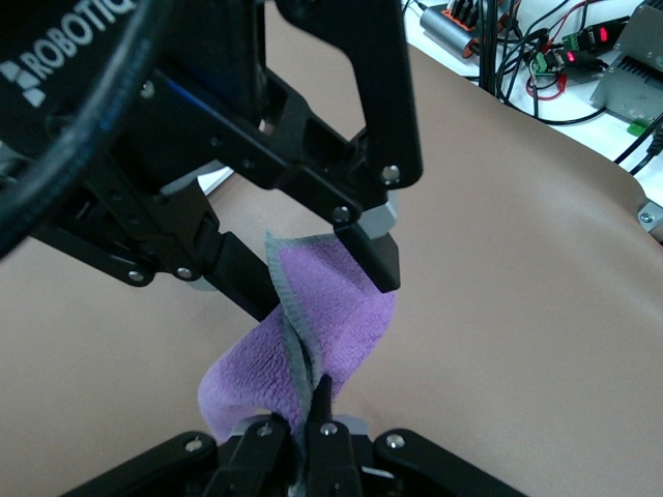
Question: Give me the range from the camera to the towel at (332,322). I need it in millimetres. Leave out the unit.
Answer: 173

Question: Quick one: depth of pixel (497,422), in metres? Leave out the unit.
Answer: 0.373

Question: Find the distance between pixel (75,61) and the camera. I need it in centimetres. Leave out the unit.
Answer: 8.9

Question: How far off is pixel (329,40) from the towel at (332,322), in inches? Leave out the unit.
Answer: 4.4

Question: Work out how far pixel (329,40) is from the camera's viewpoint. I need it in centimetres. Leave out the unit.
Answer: 9.5

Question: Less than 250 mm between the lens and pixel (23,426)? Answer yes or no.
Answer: No.

